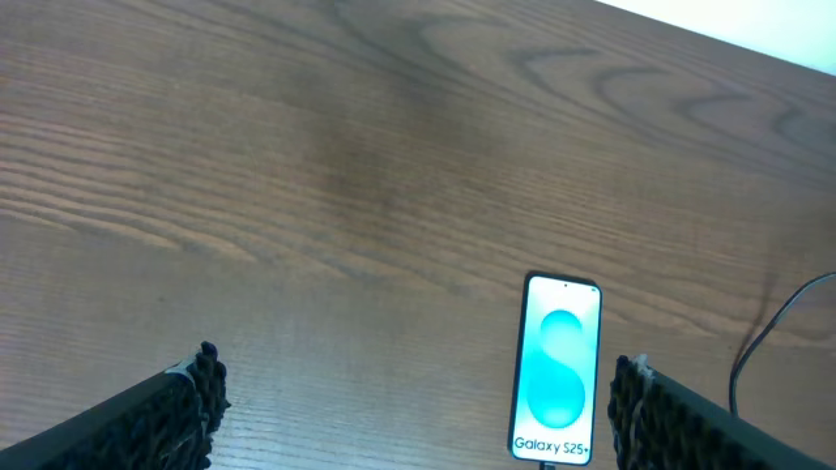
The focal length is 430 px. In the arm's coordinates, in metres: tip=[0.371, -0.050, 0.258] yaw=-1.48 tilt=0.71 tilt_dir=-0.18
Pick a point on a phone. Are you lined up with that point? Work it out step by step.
Phone: pixel (555, 377)
Spot straight below the gripper: (346, 346)
Gap right in the image ≈ 0.185 m
Gap up in the image ≈ -0.027 m
Image right, in the arm's axes = (cos(yaw), sin(yaw)) = (cos(-1.48), sin(-1.48)) = (0.091, -0.996)
Image up, in the arm's axes = (-sin(yaw), cos(yaw)) = (0.996, 0.091)
Move = gap right · image right + gap up · image up = 0.185 · (0.091, -0.996) + (-0.027) · (0.996, 0.091) = (-0.010, -0.187) m
Goal = tip + move = (0.371, -0.050) + (-0.010, -0.187) = (0.361, -0.237) m
Distance to move = √((-0.010)² + (-0.187)²) = 0.187 m
Lined up (within 0.02 m)? 0.187 ≥ 0.02, so no
